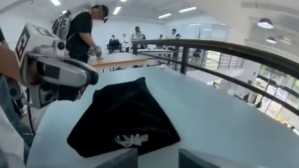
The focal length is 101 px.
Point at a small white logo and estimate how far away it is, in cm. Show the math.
Location: (130, 139)
Opposite edges: (115, 141), (148, 140)
Span in pixels = √((148 - 115)² + (141 - 140)²) = 33 px
Actual span ≈ 7.2 cm
Depth = focal length × actual span / span in pixels = 101 × 7.2 / 33 = 22.0 cm
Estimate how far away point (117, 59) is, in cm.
130.3
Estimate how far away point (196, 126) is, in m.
0.294
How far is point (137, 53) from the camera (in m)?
2.057
